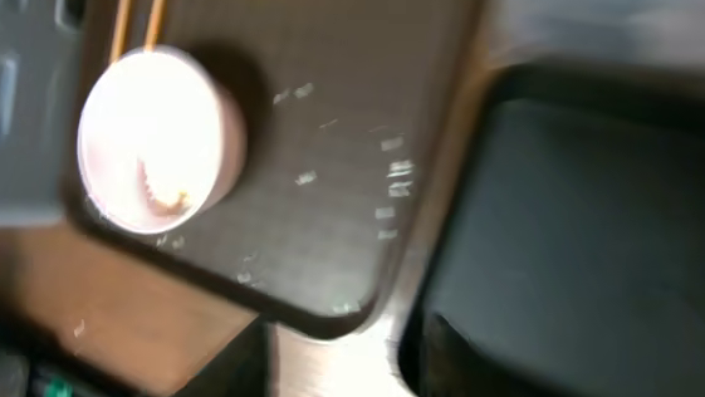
Which of these two is further from the camera: pixel (497, 190), pixel (45, 254)? Tell me briefly.
=> Pixel (45, 254), by depth.
Which of these two is further from the camera: pixel (693, 238), pixel (236, 215)? Tell me briefly.
=> Pixel (236, 215), by depth.
Which of these two is further from the camera: pixel (304, 274), pixel (666, 217)? Tell me briefly.
=> Pixel (304, 274), by depth.
